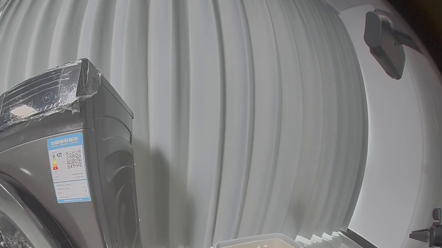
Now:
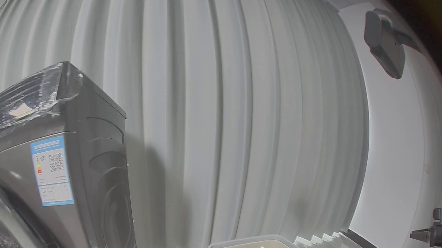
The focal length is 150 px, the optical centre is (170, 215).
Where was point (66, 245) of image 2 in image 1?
[79, 243]
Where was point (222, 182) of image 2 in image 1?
[225, 182]
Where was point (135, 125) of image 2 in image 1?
[140, 125]
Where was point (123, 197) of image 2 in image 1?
[131, 196]
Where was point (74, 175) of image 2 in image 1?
[92, 172]
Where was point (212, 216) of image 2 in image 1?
[215, 215]
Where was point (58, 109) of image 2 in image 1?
[78, 105]
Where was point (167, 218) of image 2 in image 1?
[172, 217]
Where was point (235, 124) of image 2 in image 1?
[238, 125]
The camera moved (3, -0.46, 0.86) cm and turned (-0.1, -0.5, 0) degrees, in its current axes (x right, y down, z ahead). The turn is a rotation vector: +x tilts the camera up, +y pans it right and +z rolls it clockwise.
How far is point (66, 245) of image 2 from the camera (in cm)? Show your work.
In image 1: (79, 243)
Lens distortion: too large to triangulate
Depth ≈ 25.3 cm
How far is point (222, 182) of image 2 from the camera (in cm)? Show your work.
In image 1: (225, 182)
Lens distortion: small
Without the rotation = (225, 182) rotated by (0.1, 0.5, 0) degrees = (227, 182)
Shift in x = 227 - 222 = 5 px, too small to triangulate
Depth ≈ 83.5 cm
